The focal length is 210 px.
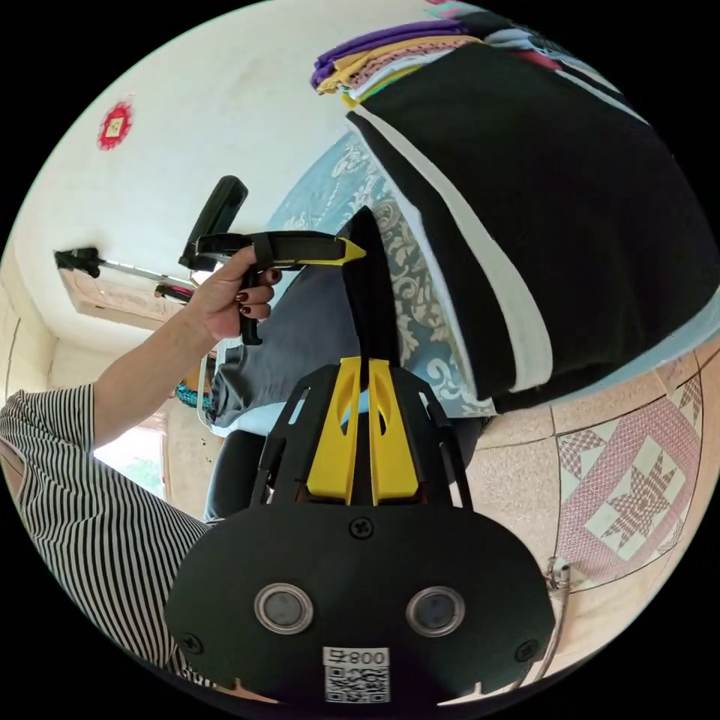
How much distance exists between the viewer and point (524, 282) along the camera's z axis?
0.241ft

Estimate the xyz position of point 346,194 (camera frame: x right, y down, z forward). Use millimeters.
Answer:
(-50, -479, 472)

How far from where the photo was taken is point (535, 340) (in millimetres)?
70

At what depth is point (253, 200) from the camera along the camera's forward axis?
89.0cm

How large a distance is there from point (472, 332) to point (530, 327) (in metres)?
0.026

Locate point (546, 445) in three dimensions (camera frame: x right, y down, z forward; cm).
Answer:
(71.2, 30.7, 60.1)

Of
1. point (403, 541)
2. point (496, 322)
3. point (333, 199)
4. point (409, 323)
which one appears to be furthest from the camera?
point (333, 199)

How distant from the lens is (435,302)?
0.804 feet

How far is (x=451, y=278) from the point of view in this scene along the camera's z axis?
8.8 cm

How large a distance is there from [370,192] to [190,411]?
4458 millimetres

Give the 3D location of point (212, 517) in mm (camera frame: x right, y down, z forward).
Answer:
(-458, 455, 438)

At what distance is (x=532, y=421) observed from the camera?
25.90 inches

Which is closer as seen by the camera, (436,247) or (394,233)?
(436,247)

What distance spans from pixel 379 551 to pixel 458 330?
8.5cm

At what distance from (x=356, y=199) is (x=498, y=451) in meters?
1.017

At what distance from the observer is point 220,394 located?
103.0 centimetres

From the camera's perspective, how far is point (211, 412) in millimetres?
1070

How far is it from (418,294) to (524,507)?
963mm

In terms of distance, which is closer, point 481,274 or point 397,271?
point 481,274

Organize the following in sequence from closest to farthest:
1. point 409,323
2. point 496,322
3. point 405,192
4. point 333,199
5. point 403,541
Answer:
point 403,541 → point 496,322 → point 405,192 → point 409,323 → point 333,199

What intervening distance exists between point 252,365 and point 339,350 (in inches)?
19.98

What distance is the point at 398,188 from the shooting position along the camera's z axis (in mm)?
114
